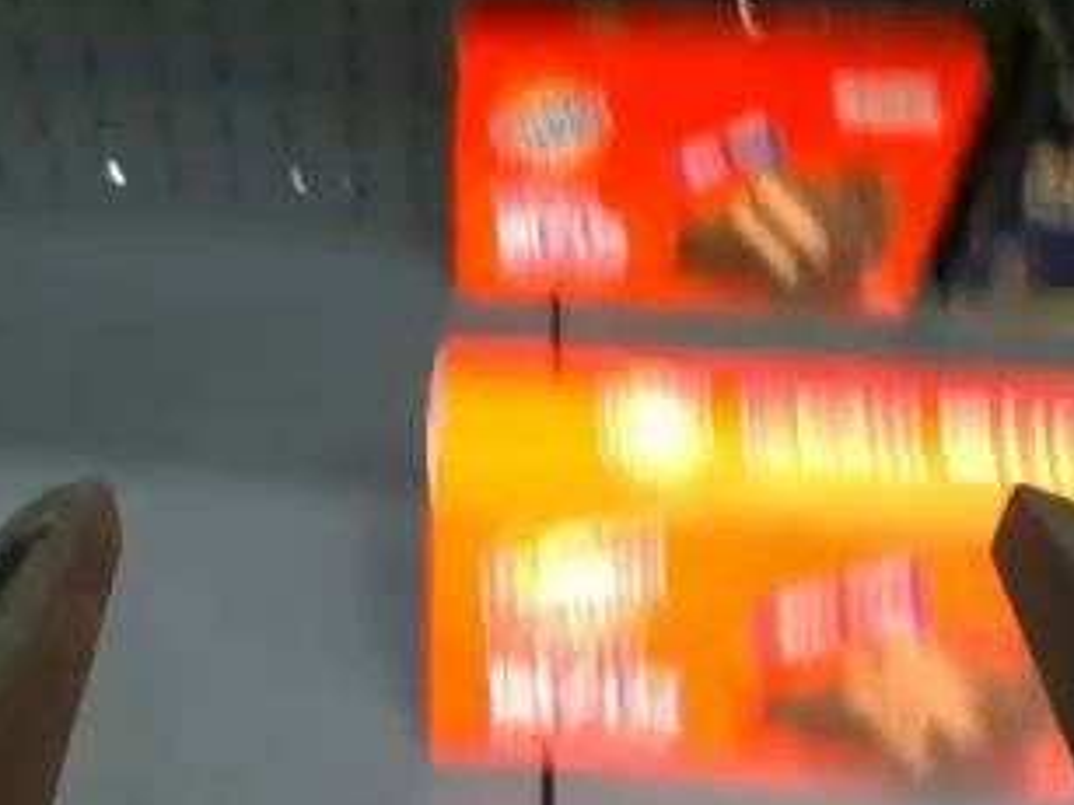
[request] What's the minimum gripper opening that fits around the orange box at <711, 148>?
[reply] About 106 mm
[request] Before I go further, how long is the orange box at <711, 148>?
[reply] About 182 mm
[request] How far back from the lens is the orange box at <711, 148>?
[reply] About 411 mm
